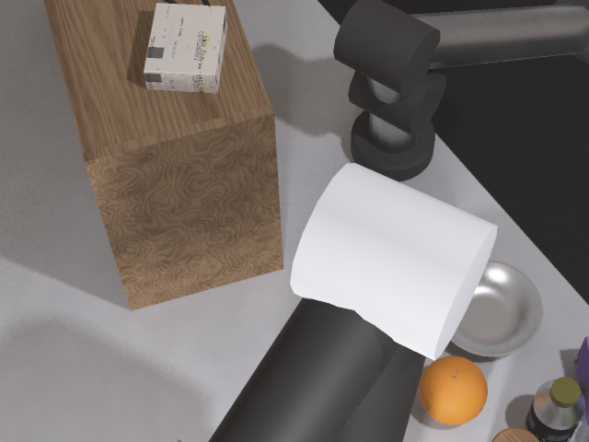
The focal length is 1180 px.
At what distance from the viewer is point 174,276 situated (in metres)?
1.386

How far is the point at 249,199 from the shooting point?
1292 millimetres

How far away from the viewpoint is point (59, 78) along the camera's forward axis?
5.273ft

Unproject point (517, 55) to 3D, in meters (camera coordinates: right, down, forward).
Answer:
(0.269, -0.199, 1.423)

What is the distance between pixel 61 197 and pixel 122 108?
0.364 metres

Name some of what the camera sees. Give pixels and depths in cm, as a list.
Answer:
- bowl [501,313]: 140.9 cm

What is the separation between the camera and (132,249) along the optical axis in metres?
1.306

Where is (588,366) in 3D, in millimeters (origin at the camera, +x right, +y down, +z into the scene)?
(328, 162, 1315)

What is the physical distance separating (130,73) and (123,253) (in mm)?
217

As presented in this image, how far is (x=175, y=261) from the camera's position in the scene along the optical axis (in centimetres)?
135.8

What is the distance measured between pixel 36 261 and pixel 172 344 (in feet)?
0.685

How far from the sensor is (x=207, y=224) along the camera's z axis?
131.0 centimetres

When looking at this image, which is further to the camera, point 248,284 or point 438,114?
point 438,114

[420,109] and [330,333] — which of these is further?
[420,109]

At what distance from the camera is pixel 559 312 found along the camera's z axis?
1.412 metres

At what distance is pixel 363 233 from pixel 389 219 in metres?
0.021

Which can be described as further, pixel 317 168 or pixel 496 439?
pixel 317 168

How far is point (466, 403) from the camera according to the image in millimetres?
1291
